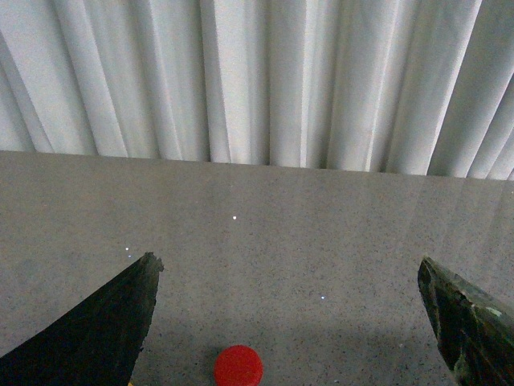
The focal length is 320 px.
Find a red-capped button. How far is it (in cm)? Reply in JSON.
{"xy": [238, 366], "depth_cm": 24.1}
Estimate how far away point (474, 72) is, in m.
0.556
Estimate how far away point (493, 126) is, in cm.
59.9
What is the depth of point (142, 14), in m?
0.554
